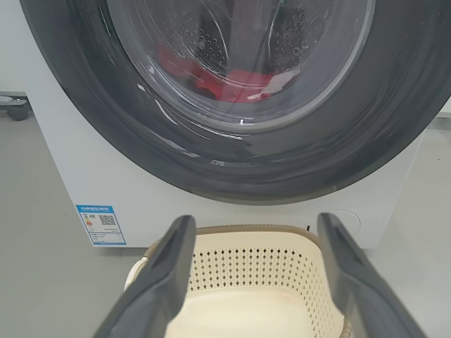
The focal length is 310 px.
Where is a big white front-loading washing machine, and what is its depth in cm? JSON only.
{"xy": [243, 68], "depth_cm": 41.6}
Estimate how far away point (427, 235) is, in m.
0.676
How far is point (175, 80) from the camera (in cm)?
40.6
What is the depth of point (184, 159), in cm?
40.9
